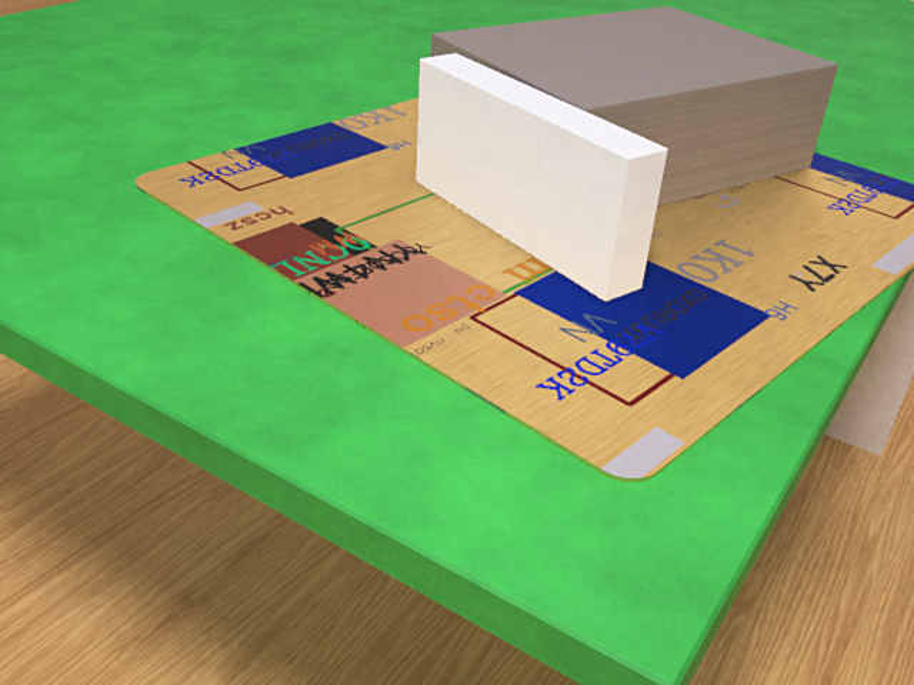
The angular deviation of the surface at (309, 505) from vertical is 0°.
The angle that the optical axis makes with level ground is 33°.
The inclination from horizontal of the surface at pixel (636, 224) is 90°.
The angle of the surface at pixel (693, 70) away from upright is 90°.
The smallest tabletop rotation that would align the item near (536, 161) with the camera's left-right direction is 54°.
